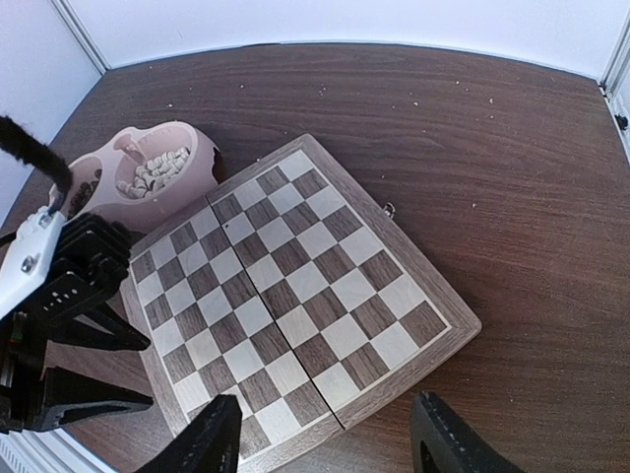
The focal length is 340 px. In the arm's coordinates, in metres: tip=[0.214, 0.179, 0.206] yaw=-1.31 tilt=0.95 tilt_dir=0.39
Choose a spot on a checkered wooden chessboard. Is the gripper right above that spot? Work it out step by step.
Checkered wooden chessboard: pixel (279, 301)
Where the gripper would land: (363, 409)
Gap right in the image ~ -0.071 m
Gap up in the image ~ 0.096 m
Image right, in the arm's axes = (cos(yaw), sin(yaw)) = (cos(-1.31), sin(-1.31)) = (0.258, -0.966)
Image up, in the arm's axes = (-sin(yaw), cos(yaw)) = (0.966, 0.258)
Move = gap right * image right + gap up * image up = -0.071 * (0.258, -0.966) + 0.096 * (0.966, 0.258) = (0.074, 0.093) m
Target = tip + move = (0.214, 0.179) + (0.074, 0.093) = (0.288, 0.272) m
Length of the move = sqrt(0.074**2 + 0.093**2) = 0.119 m
Lined up (within 0.02 m)? 0.119 >= 0.02, so no
